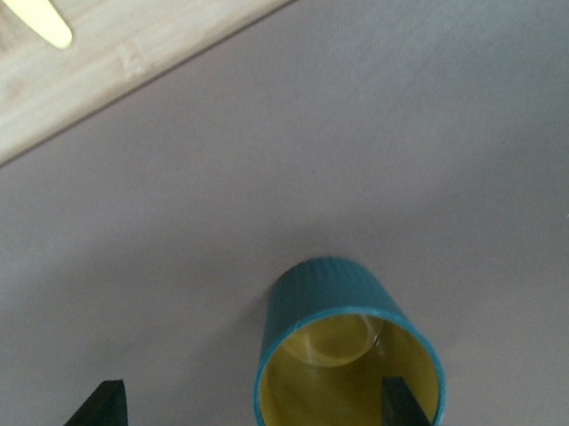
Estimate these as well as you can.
Nudging the cup sideways with fingers on its left side in the camera's view: toward the gripper or away from the gripper?
Answer:
away from the gripper
Which border of the image, right or left, is farther from the cutting board located at (139, 14)?
Answer:
right
